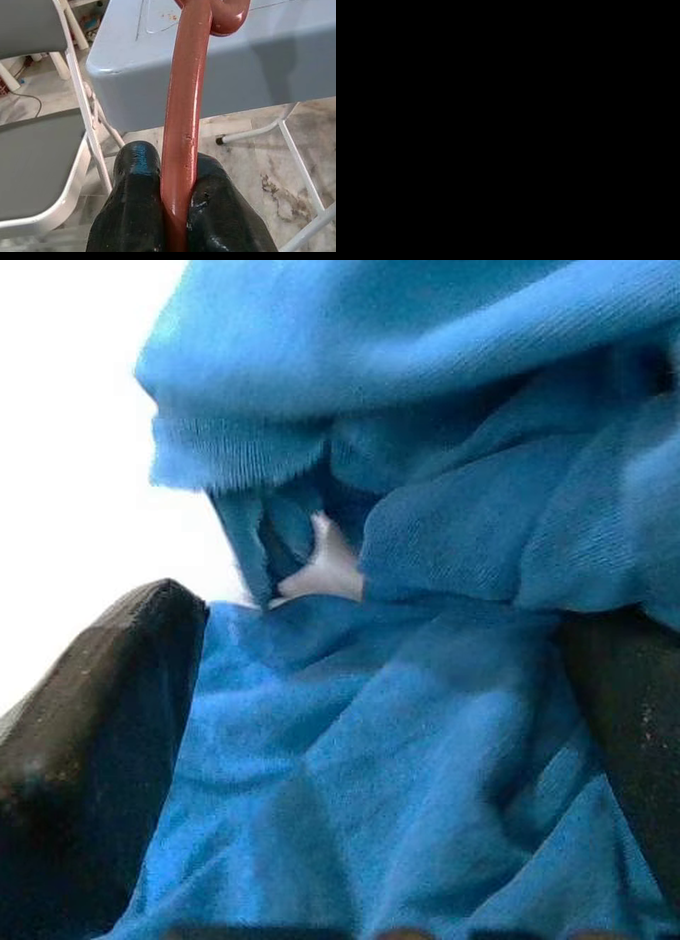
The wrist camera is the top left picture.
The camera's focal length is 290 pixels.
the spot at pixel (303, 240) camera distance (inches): 27.9
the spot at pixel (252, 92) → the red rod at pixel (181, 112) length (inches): 3.9
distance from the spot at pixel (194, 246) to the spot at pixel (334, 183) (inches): 39.4
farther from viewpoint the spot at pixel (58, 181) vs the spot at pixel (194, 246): spot at pixel (58, 181)
